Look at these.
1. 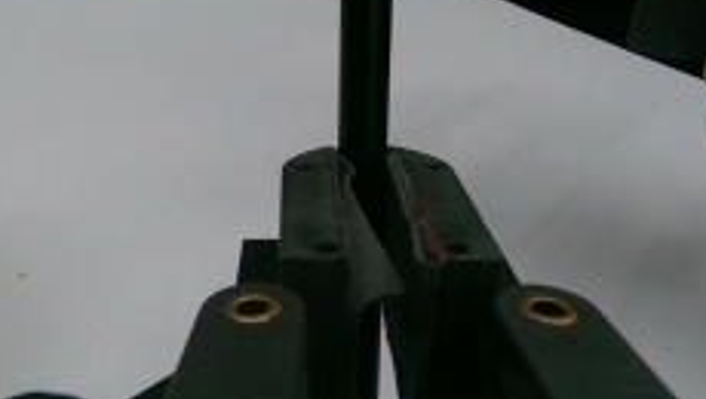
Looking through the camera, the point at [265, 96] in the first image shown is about 33 centimeters away.
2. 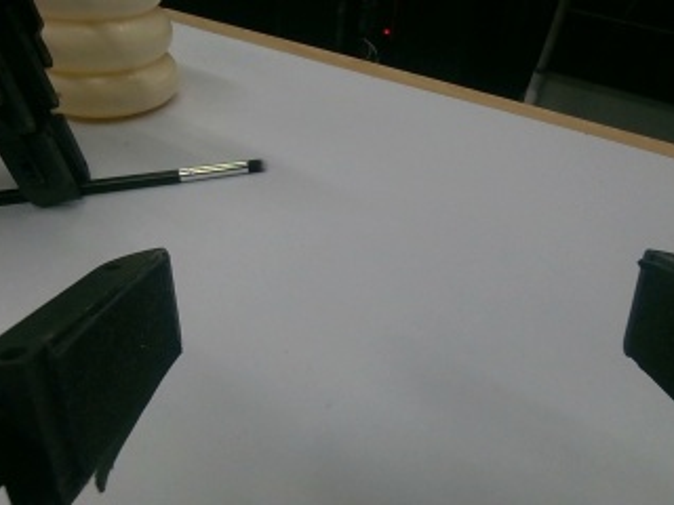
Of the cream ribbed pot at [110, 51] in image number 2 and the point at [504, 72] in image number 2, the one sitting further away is the point at [504, 72] in image number 2.
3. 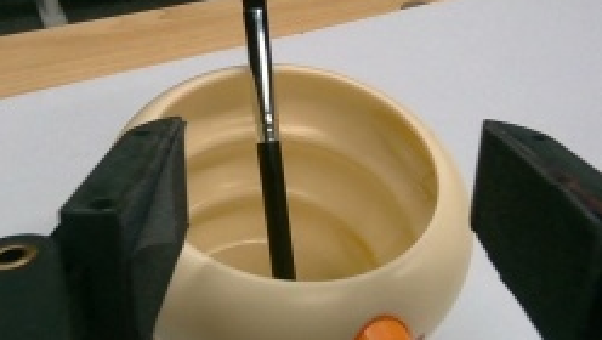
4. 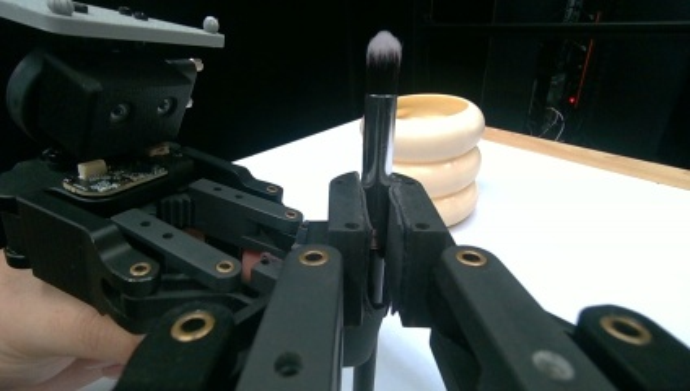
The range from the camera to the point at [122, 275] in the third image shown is 7 centimeters.
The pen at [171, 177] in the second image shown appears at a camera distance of 27 centimeters.
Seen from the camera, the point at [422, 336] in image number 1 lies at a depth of 8 centimeters.
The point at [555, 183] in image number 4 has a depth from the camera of 36 centimeters.
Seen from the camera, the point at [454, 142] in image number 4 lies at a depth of 26 centimeters.
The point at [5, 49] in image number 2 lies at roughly 22 centimeters from the camera.
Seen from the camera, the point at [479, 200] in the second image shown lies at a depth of 28 centimeters.
